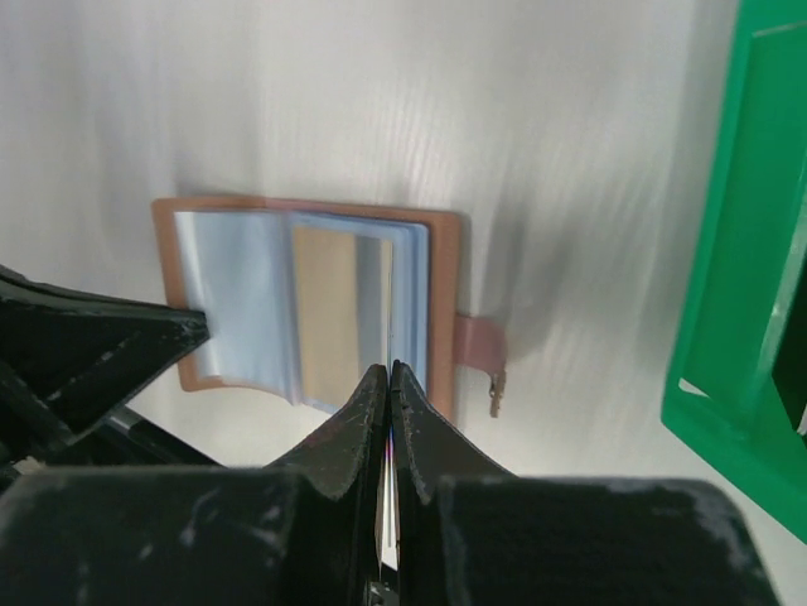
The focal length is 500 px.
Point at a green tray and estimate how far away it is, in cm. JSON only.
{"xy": [738, 253], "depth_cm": 12.1}
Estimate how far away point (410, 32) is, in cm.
17.9
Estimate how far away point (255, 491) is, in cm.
3.3
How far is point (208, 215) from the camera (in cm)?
23.5
